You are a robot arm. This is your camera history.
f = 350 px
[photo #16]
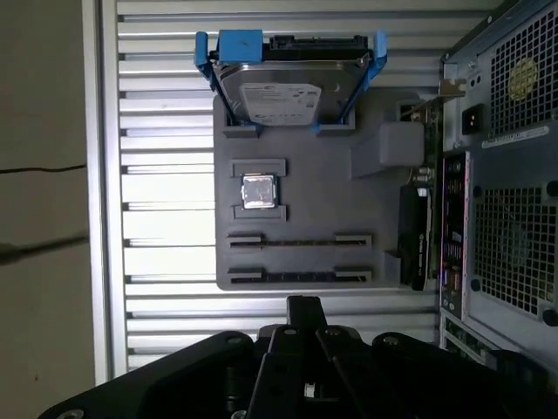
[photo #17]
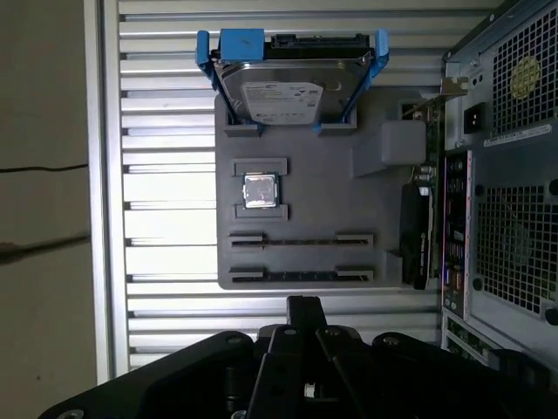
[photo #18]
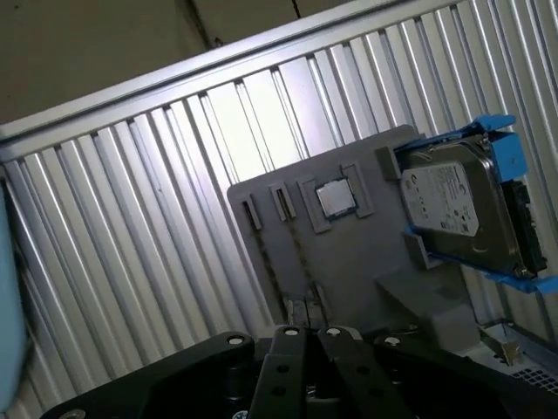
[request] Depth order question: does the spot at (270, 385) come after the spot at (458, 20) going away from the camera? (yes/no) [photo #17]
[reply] no
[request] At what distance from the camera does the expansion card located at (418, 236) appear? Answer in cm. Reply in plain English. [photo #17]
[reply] The expansion card located at (418, 236) appears at a camera distance of 29.2 cm.
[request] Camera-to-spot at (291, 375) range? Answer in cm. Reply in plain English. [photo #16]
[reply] The spot at (291, 375) appears at a camera distance of 8.4 cm.
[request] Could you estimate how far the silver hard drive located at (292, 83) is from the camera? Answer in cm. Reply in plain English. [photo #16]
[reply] The silver hard drive located at (292, 83) lies at roughly 23.7 cm from the camera.
